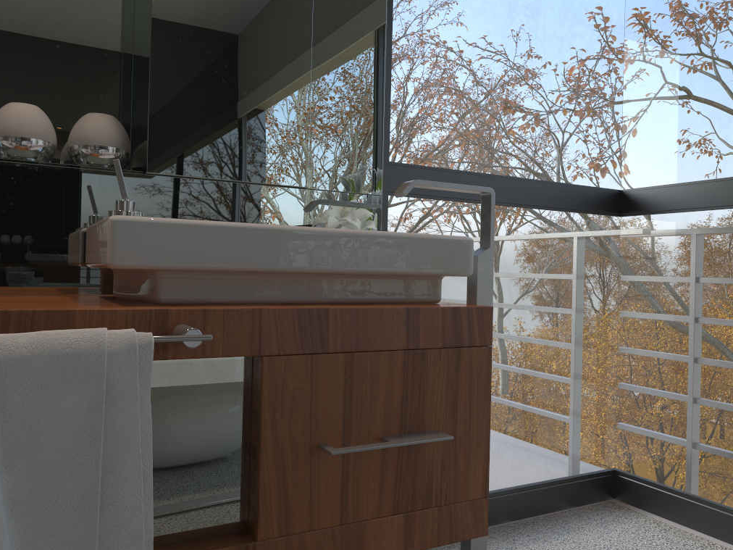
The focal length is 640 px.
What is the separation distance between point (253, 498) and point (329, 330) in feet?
1.05

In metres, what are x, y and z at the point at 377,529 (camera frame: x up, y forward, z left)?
(-0.48, 1.22, -0.02)

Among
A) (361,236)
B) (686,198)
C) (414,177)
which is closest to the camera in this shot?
(361,236)

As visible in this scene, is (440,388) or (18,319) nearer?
(18,319)

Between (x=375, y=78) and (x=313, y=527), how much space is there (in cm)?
115

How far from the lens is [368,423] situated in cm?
121

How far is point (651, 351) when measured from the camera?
22.3 ft

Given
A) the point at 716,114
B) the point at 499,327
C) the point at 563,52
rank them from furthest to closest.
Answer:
the point at 499,327 → the point at 563,52 → the point at 716,114

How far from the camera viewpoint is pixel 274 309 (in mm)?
1113

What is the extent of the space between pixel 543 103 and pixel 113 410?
4.22m

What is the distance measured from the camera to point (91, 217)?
1397 mm

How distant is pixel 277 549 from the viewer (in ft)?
3.68

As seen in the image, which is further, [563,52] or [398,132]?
[398,132]

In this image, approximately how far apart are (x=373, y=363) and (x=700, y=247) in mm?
6259

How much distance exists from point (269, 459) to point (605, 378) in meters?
37.9

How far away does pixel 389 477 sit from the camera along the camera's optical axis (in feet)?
4.05

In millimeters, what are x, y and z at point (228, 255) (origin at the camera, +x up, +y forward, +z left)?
(35, 1134, 244)

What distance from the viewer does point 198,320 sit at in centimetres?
105

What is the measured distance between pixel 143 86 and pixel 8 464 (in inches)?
37.7

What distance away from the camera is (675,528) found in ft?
6.57

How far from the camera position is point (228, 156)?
60.0 inches

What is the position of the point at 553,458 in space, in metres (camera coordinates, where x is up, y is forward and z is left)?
(-1.93, 6.79, -1.97)
